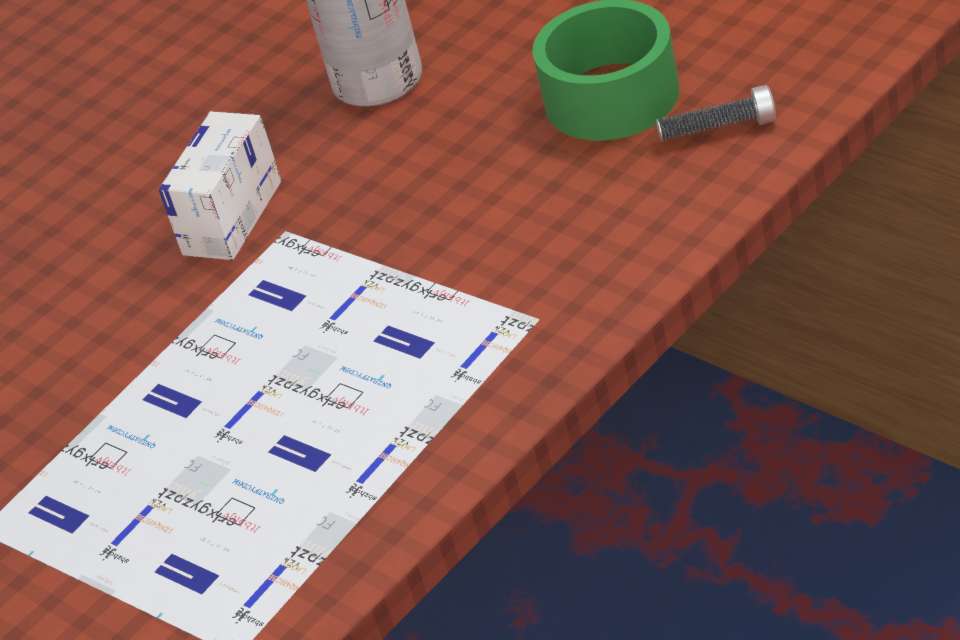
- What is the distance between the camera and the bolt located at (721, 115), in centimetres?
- 155 centimeters.
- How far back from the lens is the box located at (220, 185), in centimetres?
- 154 centimeters.
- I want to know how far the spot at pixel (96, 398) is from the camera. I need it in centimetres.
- 149 centimeters.
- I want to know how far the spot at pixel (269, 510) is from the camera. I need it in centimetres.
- 139 centimeters.
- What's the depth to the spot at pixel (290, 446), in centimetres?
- 142 centimeters.
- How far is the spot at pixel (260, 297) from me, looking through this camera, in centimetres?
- 153 centimeters.
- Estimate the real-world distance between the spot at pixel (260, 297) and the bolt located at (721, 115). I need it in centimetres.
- 32 centimeters.
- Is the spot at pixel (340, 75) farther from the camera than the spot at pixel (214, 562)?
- Yes.
